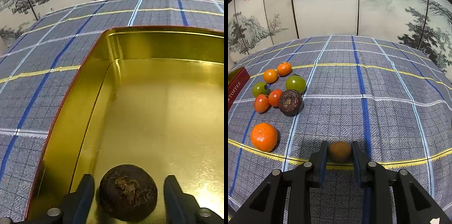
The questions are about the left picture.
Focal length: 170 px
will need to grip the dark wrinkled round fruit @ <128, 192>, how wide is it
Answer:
approximately 40 millimeters
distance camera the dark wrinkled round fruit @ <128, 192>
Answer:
approximately 102 millimeters
